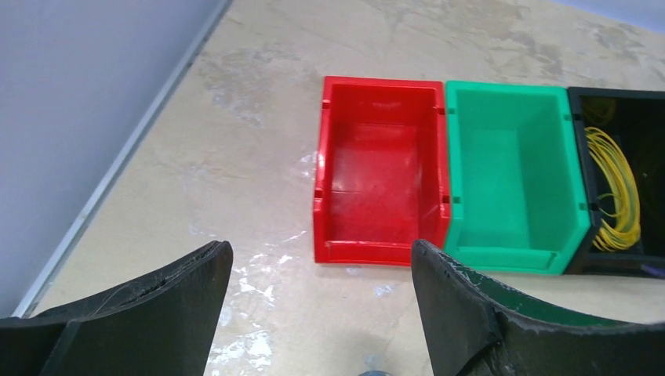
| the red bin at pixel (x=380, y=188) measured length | 7.1 in |
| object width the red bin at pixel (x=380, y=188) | 4.7 in |
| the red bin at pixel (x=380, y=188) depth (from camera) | 15.1 in |
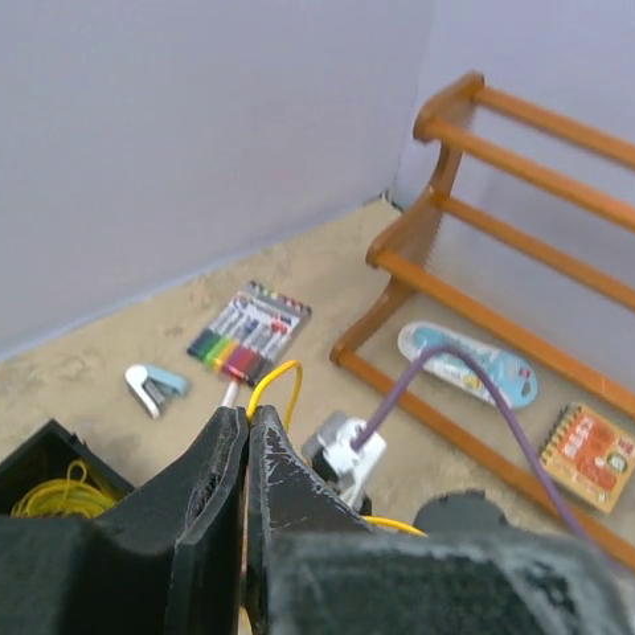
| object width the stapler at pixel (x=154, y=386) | 1.9 in |
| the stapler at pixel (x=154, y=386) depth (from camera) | 25.5 in |
